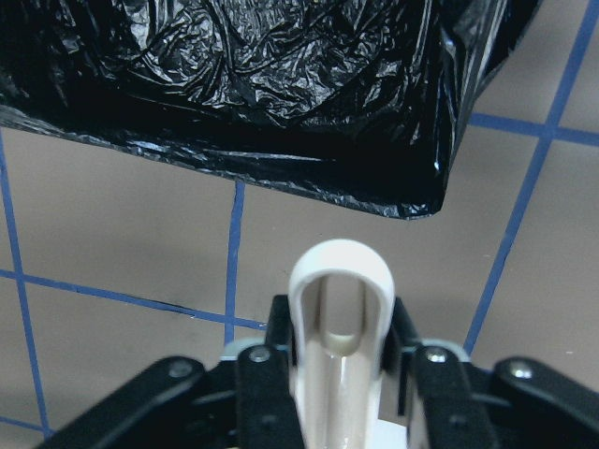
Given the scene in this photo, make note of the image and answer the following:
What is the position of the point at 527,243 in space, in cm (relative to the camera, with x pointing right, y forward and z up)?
(18.8, 36.4, -1.7)

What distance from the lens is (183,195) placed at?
0.41 metres

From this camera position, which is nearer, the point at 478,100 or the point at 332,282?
the point at 332,282

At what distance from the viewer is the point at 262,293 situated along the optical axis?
17.06 inches

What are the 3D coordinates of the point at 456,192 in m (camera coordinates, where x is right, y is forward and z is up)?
(0.127, 0.361, 0.026)

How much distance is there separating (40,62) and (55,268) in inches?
9.61

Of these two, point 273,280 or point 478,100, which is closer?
point 478,100

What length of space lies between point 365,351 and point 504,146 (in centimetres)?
26.0

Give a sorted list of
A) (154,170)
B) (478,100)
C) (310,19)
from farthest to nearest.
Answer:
(154,170)
(478,100)
(310,19)

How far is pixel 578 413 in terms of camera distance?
3.53 inches

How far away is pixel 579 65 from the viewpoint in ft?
1.03

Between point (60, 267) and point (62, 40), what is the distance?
0.25 meters

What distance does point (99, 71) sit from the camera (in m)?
0.34

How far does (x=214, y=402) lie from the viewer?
0.10m

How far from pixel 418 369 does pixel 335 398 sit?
6.4cm

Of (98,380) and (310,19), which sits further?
(98,380)

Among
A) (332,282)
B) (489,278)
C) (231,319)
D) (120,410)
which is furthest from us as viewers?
(231,319)

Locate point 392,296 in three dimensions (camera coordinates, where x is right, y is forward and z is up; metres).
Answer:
(0.027, 0.132, -0.023)

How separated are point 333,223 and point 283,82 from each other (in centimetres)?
13.3

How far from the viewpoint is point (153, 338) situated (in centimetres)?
48.2

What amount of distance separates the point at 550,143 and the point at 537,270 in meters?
0.11

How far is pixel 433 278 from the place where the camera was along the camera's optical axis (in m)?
0.39

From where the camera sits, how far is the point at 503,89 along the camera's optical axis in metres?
0.33
